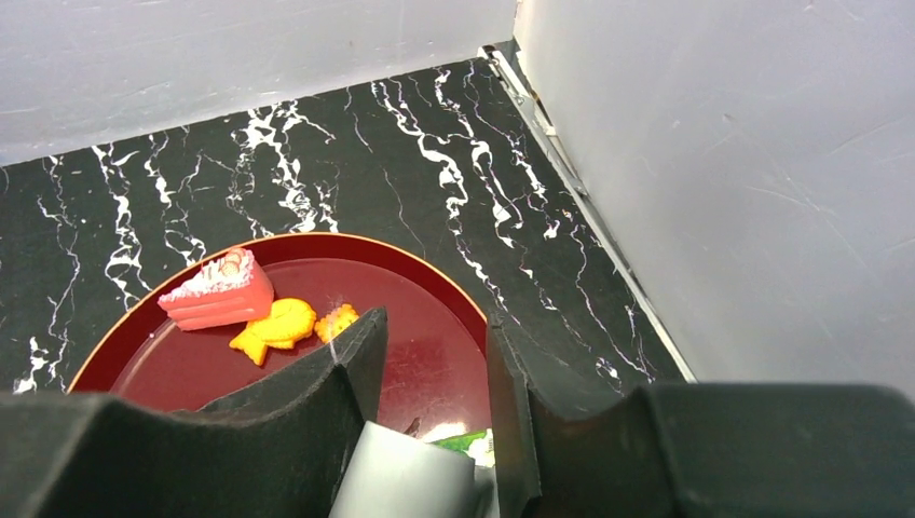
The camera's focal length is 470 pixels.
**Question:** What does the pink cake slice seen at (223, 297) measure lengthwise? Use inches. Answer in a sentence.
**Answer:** I'd say 2.9 in.

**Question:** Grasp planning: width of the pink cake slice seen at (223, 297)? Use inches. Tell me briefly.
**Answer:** 1.7 in wide.

